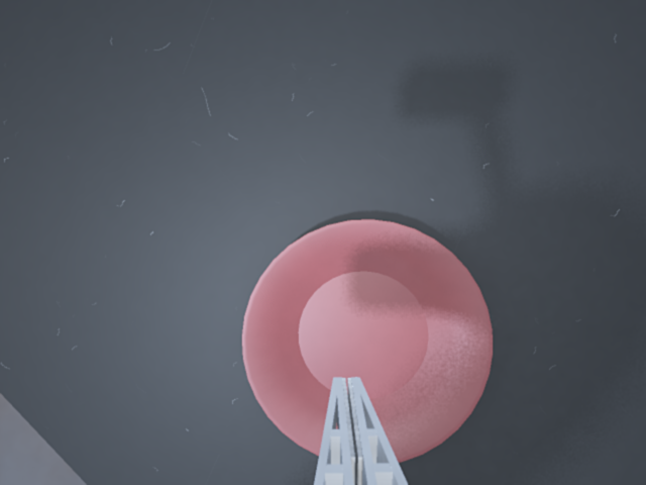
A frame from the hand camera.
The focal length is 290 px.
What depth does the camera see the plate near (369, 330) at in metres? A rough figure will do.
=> 0.21
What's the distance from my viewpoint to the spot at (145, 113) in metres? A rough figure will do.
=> 0.21
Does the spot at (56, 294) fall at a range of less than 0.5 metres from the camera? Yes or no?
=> yes
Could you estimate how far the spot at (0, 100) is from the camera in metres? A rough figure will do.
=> 0.22
